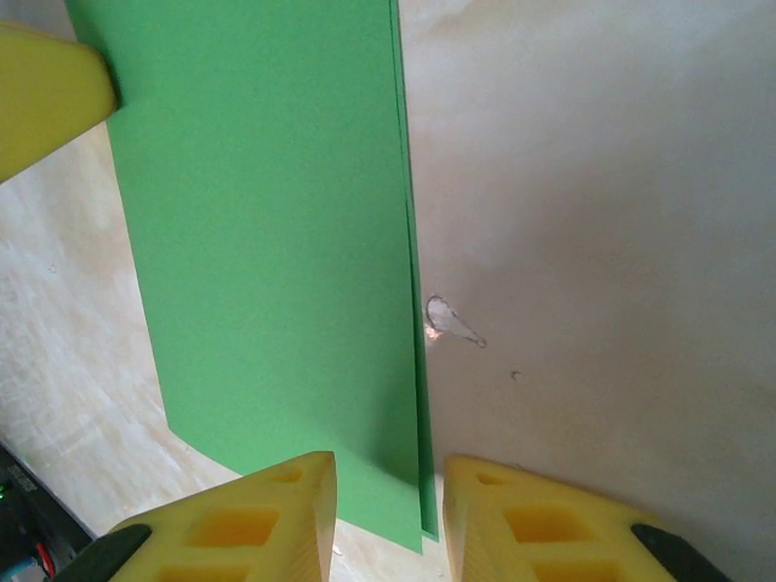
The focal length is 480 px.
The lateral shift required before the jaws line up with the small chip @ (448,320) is 10 mm right.
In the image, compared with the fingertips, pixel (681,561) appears lower.
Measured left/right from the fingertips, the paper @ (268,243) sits 26 mm left.
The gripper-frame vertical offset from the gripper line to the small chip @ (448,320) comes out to 33 mm up.
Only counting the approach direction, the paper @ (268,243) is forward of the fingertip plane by 29 mm.
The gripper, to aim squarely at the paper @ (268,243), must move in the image up.
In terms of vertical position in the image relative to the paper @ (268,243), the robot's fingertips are further down.
